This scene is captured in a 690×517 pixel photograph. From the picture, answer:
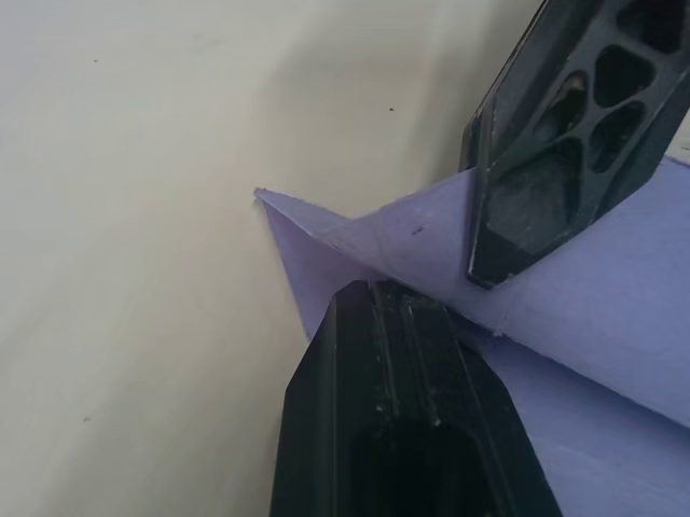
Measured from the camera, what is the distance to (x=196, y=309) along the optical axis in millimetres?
97

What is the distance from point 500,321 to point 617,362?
0.022 m

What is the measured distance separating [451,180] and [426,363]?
3.5 centimetres

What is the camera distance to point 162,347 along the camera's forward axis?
0.093 meters

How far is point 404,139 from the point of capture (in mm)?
114

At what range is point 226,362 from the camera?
9.1cm

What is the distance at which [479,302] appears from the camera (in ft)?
0.240

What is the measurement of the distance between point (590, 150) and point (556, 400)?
0.044 metres

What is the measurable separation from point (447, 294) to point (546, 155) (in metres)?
0.029

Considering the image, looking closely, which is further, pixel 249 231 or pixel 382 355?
pixel 249 231

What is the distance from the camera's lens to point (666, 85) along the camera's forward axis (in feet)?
0.213

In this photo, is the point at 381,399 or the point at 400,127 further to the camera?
the point at 400,127

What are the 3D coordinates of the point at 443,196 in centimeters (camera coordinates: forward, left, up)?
(7.5, -1.7, 1.1)

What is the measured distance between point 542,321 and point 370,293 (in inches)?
1.23

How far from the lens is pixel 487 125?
7.4 centimetres

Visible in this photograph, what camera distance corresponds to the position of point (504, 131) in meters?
0.071

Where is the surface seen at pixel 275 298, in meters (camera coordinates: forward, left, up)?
(0.099, 0.016, -0.010)

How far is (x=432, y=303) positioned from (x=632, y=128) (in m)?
0.043

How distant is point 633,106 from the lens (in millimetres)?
67

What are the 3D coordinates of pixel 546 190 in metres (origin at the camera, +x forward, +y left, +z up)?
(0.071, -0.034, 0.011)
